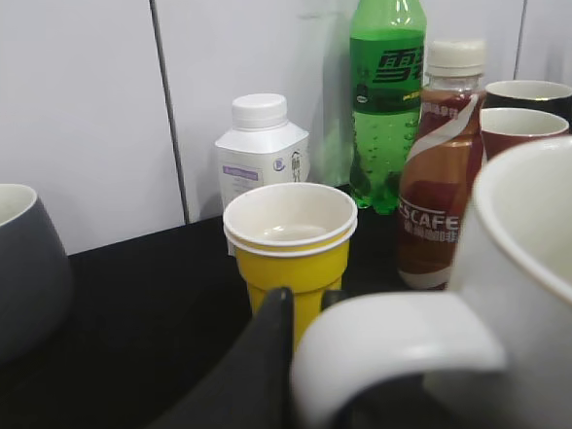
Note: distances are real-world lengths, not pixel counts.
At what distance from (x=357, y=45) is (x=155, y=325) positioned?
25.7 centimetres

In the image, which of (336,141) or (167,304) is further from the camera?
(336,141)

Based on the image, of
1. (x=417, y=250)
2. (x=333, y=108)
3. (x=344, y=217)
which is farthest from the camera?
(x=333, y=108)

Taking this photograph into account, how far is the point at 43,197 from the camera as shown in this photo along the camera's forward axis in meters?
0.369

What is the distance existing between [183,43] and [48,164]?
13.7 cm

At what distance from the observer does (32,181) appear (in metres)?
0.362

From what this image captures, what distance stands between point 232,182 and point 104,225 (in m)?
0.127

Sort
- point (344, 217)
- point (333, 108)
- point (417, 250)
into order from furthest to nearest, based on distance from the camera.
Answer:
1. point (333, 108)
2. point (417, 250)
3. point (344, 217)

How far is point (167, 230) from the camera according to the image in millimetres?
417

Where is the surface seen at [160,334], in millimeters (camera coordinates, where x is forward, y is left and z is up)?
(297, 77, -73)

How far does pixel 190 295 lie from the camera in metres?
0.331

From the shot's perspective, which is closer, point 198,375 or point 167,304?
point 198,375

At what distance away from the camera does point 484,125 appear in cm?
40.5

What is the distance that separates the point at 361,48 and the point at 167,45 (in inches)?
5.92

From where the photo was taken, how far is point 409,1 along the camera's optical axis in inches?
14.47

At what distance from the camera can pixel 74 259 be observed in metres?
0.385

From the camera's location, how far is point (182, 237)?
0.403m

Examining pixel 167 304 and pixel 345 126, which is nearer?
pixel 167 304

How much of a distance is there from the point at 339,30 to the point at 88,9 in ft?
0.685

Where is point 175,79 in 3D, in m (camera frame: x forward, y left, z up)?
(0.378, 0.087, 0.107)

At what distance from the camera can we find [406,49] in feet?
1.199

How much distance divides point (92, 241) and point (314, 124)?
0.723 feet

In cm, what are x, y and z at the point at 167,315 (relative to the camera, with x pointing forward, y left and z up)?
(31.3, 7.6, -6.5)
